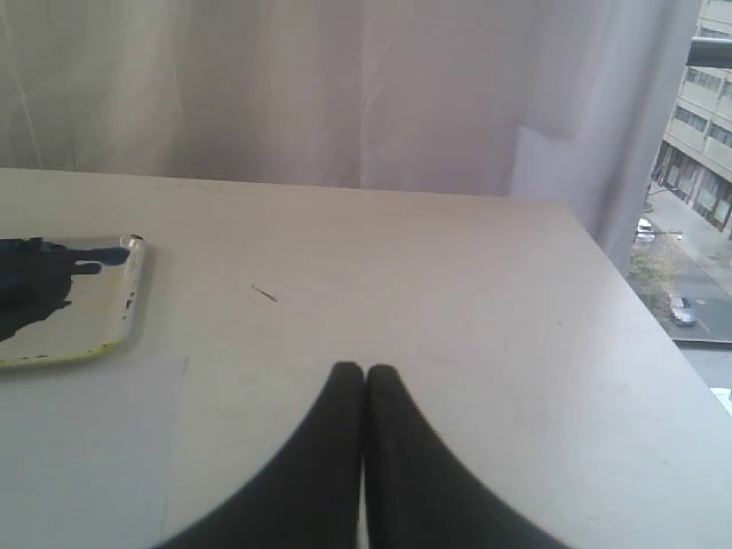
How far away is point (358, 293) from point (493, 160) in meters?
0.378

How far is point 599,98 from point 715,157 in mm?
1604

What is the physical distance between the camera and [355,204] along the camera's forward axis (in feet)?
2.283

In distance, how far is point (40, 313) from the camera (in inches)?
18.12

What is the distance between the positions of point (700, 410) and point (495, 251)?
249 mm

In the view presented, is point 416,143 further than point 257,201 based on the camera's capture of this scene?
Yes

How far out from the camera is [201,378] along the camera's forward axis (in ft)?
1.333

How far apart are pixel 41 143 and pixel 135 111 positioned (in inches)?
6.06

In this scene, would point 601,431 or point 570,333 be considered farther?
point 570,333

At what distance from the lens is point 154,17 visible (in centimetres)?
70.9

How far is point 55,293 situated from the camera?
0.487 meters

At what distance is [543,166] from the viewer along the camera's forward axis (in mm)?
804

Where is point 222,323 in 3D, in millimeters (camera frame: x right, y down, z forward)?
(-117, 60, 466)

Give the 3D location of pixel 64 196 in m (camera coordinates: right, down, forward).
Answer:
(-0.355, -0.064, 0.674)

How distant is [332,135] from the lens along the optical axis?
771 millimetres

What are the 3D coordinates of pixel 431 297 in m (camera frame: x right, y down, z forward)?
(0.062, 0.044, 0.515)

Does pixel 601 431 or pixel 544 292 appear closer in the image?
pixel 601 431

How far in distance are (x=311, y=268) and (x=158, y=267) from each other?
0.145m

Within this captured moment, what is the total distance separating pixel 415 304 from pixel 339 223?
0.179m

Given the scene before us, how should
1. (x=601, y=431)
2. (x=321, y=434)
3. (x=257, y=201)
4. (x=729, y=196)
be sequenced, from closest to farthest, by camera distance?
1. (x=321, y=434)
2. (x=601, y=431)
3. (x=257, y=201)
4. (x=729, y=196)

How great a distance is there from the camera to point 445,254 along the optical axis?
589 mm

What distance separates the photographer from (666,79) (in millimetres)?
722

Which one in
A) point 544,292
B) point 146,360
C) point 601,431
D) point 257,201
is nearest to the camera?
point 601,431
